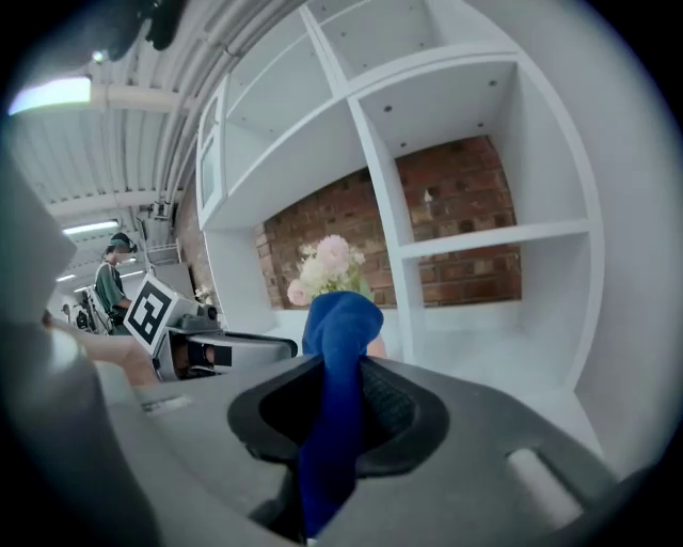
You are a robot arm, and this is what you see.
1. Which sits closer to the camera, pixel (320, 297) or pixel (374, 126), in this frame?
Pixel (320, 297).
2. Which sits closer to the camera, pixel (311, 160) or pixel (375, 149), in this frame?
Pixel (375, 149).
3. Which sits closer to the camera, pixel (474, 340) or pixel (242, 350), in this frame?
Pixel (242, 350).
4. Length of the straight line joining pixel (311, 160) and pixel (320, 297)?
361 millimetres.
5. how far is pixel (474, 340) from pixel (374, 126) in real life
491 millimetres.
